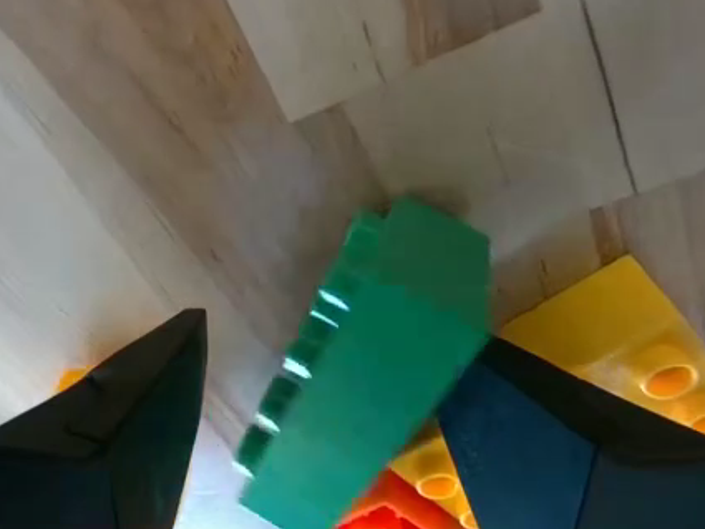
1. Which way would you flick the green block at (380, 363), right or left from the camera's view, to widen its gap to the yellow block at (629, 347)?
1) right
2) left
2)
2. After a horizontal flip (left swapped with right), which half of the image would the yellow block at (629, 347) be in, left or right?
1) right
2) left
2)
